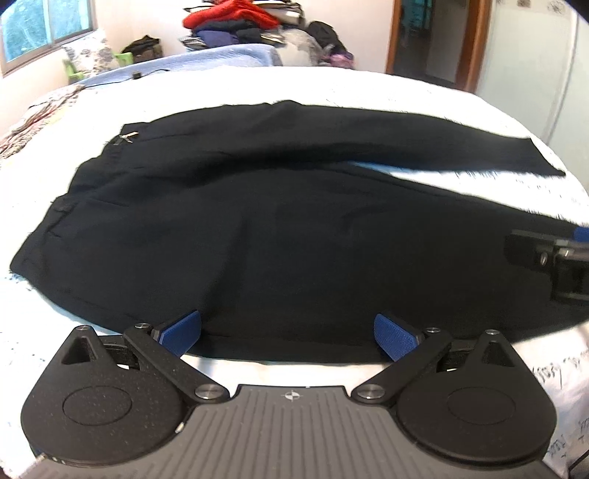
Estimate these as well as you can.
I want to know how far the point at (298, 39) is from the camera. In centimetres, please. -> Roughly 162.8cm from the viewpoint.
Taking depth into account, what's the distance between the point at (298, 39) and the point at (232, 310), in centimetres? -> Best guess: 216.4cm.
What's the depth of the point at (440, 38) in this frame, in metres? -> 2.495m or so.
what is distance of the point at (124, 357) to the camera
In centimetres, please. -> Depth: 8.5cm.
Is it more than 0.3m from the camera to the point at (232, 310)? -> No.
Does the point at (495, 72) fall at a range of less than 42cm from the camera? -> No.
